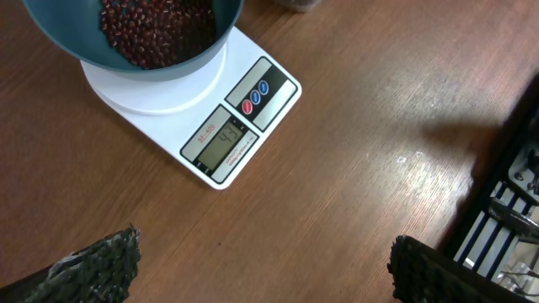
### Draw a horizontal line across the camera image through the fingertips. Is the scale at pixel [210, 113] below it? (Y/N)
N

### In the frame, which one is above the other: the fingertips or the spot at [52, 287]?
the fingertips

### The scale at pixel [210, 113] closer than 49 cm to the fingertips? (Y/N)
Y

